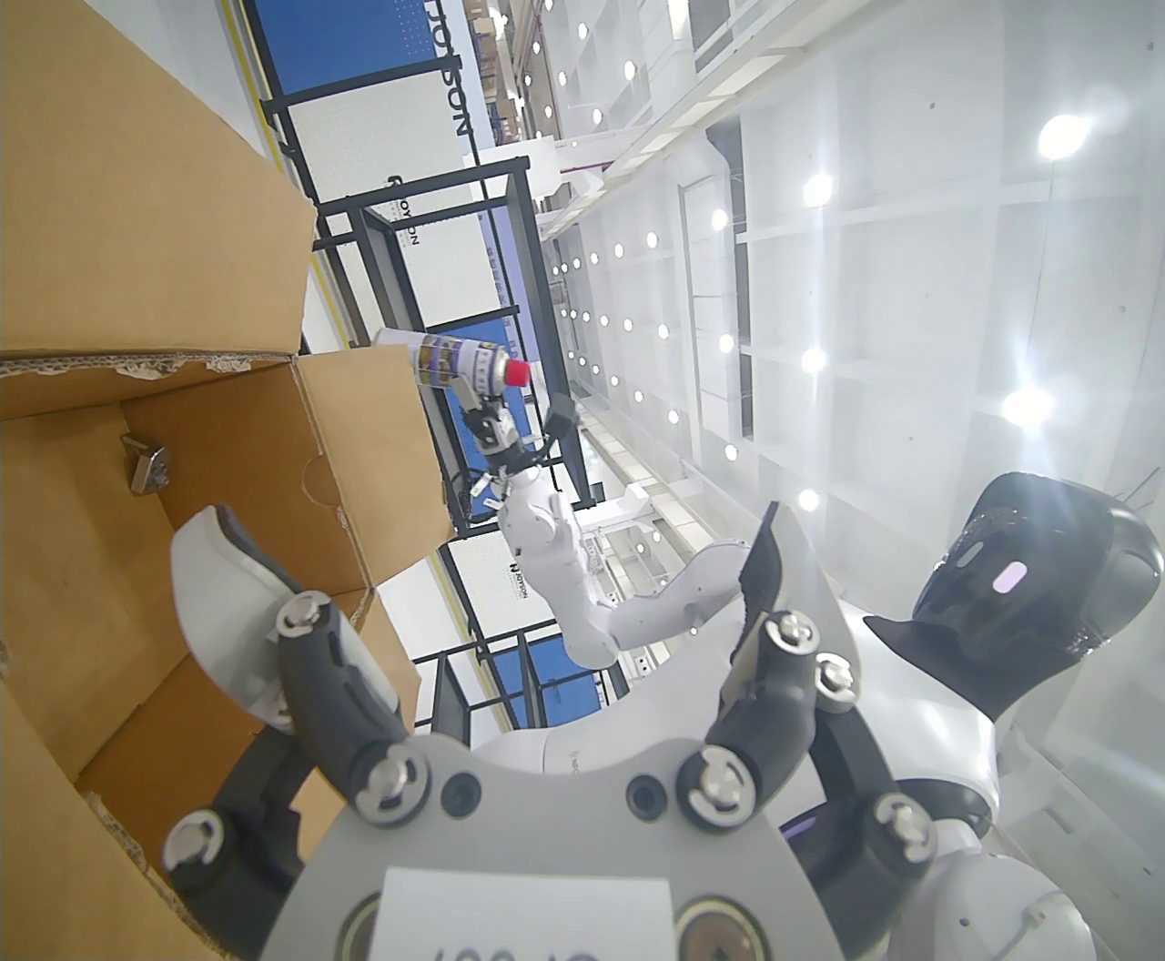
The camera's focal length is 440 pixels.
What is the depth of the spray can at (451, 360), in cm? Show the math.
Real span ≈ 7.2 cm
Edges: (447, 387), (455, 337)
Apparent span = √((455 − 447)² + (387 − 337)²) = 51 px
Depth = focal length × real span ÷ apparent span = 440 × 7.2 ÷ 51 = 62.1 cm
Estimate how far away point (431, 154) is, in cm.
243.7
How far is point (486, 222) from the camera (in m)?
2.651
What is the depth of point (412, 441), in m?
0.486
